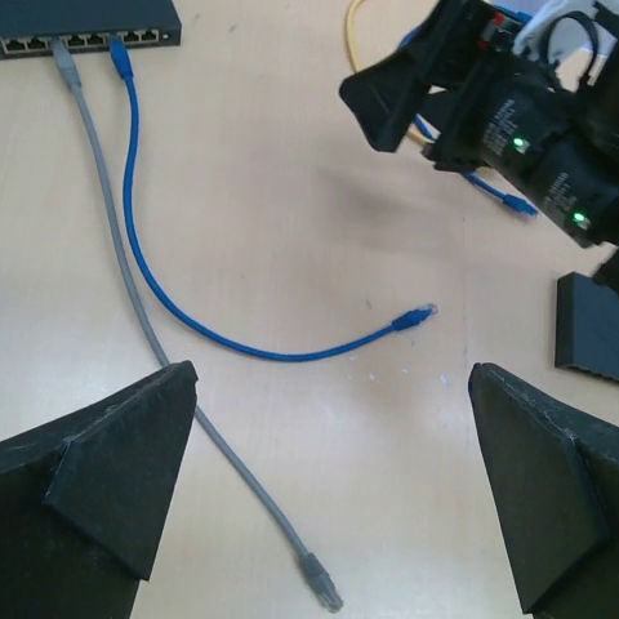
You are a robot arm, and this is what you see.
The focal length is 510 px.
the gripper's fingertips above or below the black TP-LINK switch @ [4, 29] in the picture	Below
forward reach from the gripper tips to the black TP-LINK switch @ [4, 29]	0.320 m
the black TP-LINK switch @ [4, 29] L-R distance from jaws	Left 0.252 m
